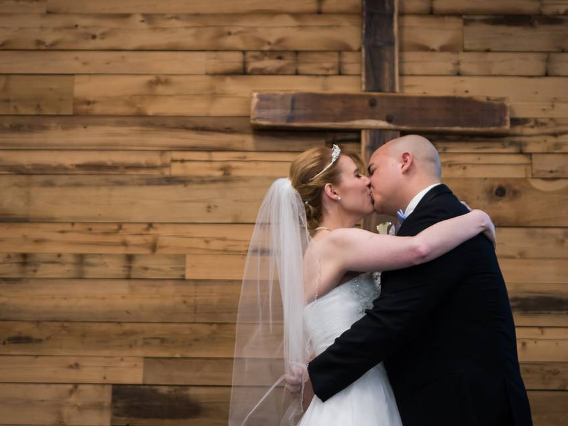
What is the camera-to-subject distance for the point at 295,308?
2.29m

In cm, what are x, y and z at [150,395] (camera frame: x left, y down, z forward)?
(67, 91, 306)

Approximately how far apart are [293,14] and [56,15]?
1.28m

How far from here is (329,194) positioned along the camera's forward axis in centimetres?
250

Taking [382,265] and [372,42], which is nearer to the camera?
[382,265]

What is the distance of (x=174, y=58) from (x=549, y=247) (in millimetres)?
2178

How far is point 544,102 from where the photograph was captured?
323cm

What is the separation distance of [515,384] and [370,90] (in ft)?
5.40

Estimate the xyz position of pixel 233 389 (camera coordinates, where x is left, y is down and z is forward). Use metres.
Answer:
(0.19, 0.67, 2.32)

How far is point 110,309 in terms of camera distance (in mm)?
3113

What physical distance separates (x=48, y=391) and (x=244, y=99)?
1.78m

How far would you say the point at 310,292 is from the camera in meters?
2.36

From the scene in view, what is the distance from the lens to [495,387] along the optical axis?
203 cm

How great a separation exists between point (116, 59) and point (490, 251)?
85.6 inches

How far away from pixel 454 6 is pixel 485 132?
717mm

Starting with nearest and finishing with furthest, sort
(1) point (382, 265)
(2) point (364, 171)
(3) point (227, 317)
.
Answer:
(1) point (382, 265), (2) point (364, 171), (3) point (227, 317)

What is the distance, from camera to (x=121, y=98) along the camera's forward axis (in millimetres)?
3246

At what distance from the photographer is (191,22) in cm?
327

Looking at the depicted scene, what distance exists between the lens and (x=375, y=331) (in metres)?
2.06

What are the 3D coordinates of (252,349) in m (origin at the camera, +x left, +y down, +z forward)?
(0.12, 0.52, 2.34)

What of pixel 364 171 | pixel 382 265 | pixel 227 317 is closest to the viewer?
pixel 382 265

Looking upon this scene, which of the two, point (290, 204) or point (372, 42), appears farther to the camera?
point (372, 42)

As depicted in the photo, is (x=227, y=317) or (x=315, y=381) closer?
(x=315, y=381)
